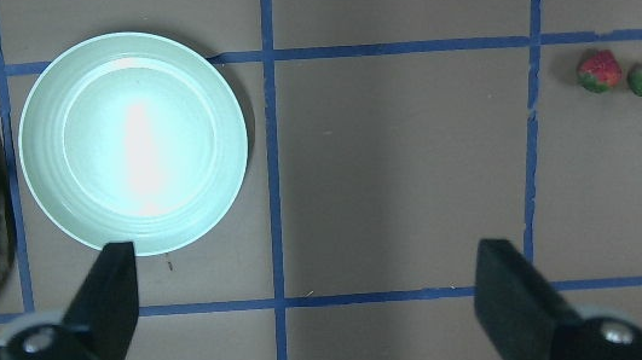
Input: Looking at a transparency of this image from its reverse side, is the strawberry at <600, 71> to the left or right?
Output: Left.
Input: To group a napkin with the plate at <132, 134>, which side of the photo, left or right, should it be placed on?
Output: Left.
